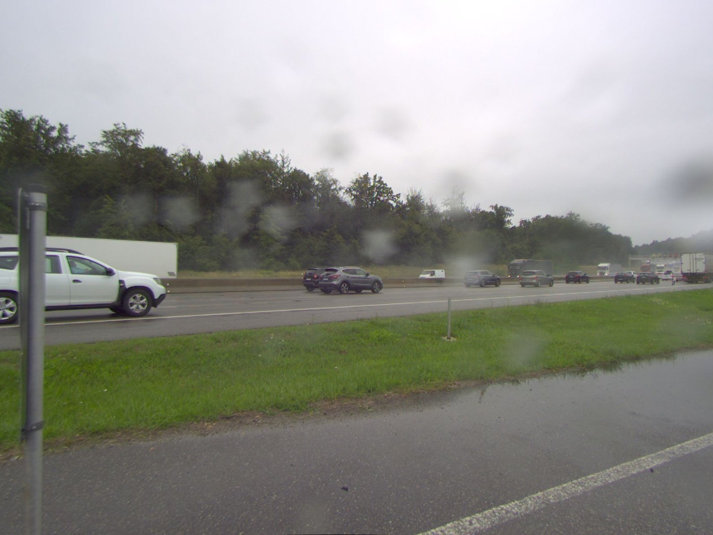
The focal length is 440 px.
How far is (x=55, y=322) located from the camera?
9534 mm

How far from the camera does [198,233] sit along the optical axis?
7748 centimetres

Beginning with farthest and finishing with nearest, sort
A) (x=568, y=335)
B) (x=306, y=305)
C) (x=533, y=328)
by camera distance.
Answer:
(x=306, y=305) → (x=533, y=328) → (x=568, y=335)

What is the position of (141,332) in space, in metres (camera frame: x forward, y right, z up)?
(7.07, -3.55, -1.03)

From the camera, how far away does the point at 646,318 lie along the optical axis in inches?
552

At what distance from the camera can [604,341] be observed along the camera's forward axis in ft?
26.6

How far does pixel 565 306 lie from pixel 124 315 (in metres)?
13.5

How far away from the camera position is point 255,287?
96.8 ft

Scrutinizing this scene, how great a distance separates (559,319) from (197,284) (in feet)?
69.8

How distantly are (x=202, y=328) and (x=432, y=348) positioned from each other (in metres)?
4.34

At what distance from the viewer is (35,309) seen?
1.79 meters

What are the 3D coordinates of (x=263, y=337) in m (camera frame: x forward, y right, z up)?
(7.75, -1.67, -1.20)

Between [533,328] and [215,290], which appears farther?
[215,290]

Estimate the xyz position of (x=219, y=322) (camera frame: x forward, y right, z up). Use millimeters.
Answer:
(9000, -2859, -1088)

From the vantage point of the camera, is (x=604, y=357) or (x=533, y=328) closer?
(x=604, y=357)

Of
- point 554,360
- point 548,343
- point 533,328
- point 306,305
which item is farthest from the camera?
point 306,305

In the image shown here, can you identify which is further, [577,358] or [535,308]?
[535,308]

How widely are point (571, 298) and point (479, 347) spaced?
11.1 m

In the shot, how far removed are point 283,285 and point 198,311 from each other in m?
19.9

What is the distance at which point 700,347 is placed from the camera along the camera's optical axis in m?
9.18

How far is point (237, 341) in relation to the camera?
7.39 m

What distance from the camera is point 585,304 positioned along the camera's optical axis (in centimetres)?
1599

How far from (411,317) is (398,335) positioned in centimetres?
153
